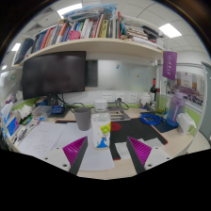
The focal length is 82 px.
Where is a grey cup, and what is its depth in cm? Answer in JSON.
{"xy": [83, 118], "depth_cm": 34.8}
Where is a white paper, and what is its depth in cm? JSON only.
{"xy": [97, 158], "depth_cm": 23.0}
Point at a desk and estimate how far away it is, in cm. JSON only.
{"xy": [93, 172], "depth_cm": 17.8}
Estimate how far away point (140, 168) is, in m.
0.062
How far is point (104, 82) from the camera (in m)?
0.652
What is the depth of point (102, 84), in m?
0.655
